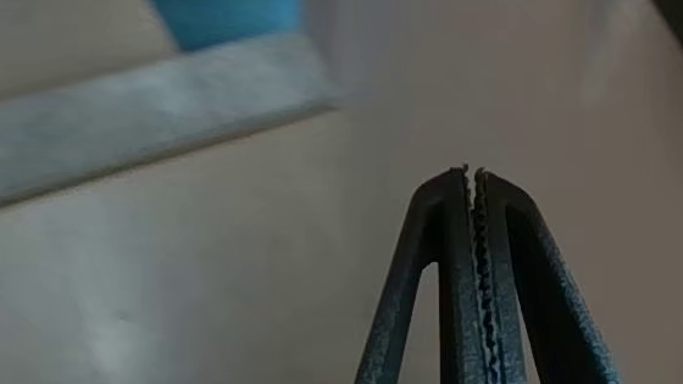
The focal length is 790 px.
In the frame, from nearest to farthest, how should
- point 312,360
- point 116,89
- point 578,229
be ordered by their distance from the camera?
1. point 578,229
2. point 312,360
3. point 116,89

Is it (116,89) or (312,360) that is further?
(116,89)

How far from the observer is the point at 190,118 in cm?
145.9

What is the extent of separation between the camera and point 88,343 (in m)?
1.163

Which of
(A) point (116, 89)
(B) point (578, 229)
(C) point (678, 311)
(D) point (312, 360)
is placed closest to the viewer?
(C) point (678, 311)

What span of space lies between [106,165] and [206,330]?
38.4cm

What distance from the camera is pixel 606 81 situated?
35.7 cm

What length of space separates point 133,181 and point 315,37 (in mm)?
446

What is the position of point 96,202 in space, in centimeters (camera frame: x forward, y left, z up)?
(134.4, 40.8, -2.0)

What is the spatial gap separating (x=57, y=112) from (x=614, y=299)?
4.216 feet

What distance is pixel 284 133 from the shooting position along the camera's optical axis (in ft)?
4.752

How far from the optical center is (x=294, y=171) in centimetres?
138.8

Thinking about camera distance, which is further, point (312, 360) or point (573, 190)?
point (312, 360)

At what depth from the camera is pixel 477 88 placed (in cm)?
55.7

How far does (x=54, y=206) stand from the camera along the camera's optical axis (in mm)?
1338

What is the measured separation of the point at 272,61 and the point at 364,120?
1.746ft

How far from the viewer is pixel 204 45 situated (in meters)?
1.614

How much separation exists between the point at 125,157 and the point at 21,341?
0.371 meters

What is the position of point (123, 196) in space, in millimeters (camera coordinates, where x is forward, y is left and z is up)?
(1351, 365, -10)

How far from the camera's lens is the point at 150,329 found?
3.861 feet

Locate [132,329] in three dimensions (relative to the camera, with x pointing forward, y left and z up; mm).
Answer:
(1177, 309, -205)

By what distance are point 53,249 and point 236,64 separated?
51.3 cm
